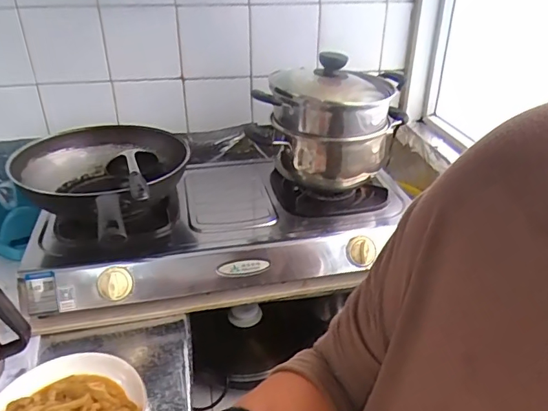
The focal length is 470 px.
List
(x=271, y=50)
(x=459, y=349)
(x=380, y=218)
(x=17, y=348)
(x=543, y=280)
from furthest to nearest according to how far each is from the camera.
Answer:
(x=271, y=50), (x=380, y=218), (x=17, y=348), (x=459, y=349), (x=543, y=280)

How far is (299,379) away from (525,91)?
0.915 metres

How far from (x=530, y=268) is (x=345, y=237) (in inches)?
24.86

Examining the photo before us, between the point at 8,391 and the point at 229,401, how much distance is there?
48.9 centimetres

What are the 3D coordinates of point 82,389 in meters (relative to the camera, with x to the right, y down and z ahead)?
(-0.260, 0.250, 0.640)

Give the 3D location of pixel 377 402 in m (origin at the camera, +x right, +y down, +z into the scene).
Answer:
(0.063, 0.120, 0.287)

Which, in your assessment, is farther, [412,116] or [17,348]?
[412,116]

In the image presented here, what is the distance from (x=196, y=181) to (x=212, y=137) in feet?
0.559

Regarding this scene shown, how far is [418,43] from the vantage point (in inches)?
41.05

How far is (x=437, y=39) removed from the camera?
1035mm

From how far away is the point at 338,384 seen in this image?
13.81 inches

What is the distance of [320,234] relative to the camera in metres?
0.843

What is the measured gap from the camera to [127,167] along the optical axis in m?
0.875

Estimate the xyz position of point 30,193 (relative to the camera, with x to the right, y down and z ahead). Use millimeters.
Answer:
(-377, -19, 731)

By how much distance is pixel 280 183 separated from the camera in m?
1.032

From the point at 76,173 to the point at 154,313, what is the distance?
0.340 meters

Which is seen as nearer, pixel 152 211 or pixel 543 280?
pixel 543 280

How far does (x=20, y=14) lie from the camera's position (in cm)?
97.2

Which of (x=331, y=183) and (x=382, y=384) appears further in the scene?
(x=331, y=183)

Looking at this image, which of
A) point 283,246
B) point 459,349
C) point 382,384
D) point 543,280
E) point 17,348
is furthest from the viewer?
point 283,246

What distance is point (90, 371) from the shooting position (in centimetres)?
69.5

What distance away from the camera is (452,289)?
0.814 ft

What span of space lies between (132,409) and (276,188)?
0.533 m
